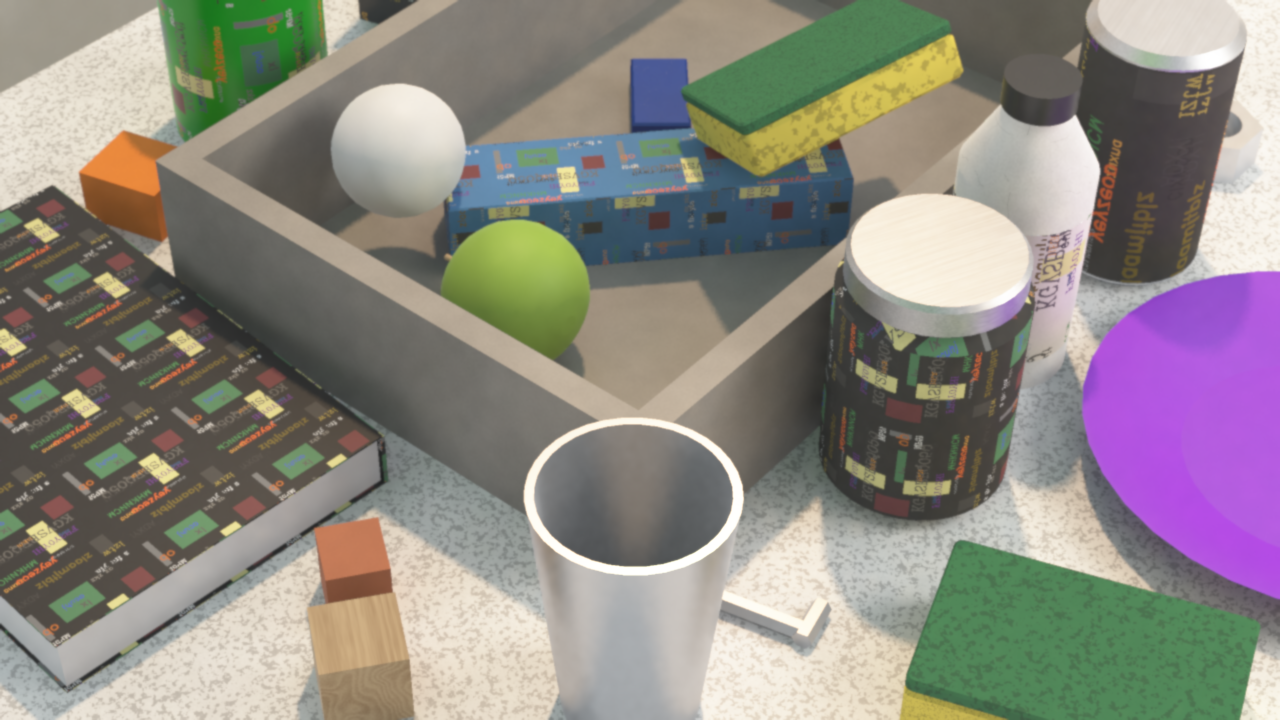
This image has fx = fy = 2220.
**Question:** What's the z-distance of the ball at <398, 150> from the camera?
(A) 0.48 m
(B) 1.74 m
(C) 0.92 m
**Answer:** (C)

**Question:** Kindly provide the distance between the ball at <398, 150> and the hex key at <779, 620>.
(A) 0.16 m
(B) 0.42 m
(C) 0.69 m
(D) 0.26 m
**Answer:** (D)

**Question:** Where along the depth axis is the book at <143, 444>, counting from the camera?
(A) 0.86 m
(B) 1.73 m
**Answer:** (A)

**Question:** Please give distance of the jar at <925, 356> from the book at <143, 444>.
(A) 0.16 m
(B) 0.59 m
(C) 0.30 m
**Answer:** (C)

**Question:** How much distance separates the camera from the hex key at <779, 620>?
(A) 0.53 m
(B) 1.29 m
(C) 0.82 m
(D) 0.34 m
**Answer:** (C)

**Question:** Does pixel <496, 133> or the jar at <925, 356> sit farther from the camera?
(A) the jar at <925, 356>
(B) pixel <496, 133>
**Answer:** (B)

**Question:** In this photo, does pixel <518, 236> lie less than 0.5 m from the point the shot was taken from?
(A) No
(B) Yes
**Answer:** (A)

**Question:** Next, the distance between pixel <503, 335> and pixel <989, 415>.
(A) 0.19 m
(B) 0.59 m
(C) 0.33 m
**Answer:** (A)

